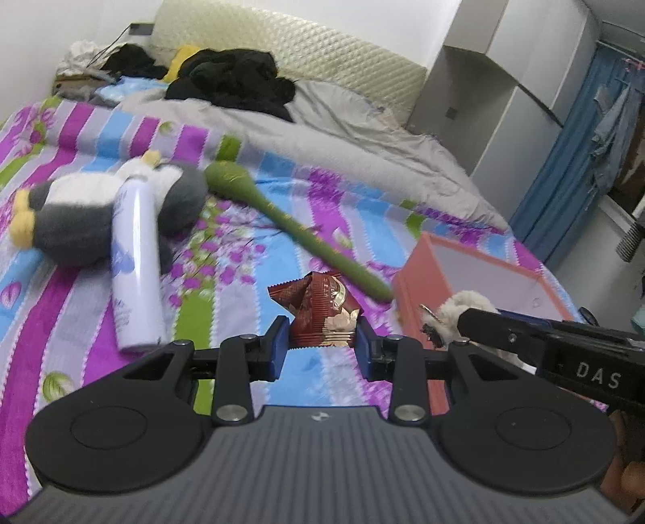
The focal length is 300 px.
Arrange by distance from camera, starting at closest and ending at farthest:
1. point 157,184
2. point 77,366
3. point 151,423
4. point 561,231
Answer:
point 151,423, point 77,366, point 157,184, point 561,231

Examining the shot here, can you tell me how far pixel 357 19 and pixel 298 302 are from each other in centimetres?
206.8

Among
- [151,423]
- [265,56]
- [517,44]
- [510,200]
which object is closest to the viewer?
[151,423]

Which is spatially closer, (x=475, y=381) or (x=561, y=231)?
(x=475, y=381)

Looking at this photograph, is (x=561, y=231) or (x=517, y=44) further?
(x=561, y=231)

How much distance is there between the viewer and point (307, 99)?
1031 millimetres

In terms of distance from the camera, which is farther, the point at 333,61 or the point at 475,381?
the point at 333,61

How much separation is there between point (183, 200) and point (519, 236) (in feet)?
8.515

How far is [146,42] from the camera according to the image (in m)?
1.323

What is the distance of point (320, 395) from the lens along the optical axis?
31.6 cm

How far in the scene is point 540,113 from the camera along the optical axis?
5.256 ft

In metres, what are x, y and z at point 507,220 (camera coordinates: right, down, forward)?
(1.604, -0.295, 2.250)

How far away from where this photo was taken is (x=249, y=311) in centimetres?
38.2

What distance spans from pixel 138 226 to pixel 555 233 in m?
2.549

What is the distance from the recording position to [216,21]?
4.339 feet

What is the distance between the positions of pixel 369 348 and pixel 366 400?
262 millimetres

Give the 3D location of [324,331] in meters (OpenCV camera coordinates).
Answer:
(0.001, 0.036, 0.139)

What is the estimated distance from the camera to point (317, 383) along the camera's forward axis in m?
0.328

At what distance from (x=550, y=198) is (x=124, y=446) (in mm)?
2742

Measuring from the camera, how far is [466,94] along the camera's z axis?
6.221ft

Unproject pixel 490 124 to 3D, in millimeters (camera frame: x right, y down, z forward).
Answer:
(1161, -892, 1707)

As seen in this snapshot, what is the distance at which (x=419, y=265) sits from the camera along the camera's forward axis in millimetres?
464

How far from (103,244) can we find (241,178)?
1.054 feet
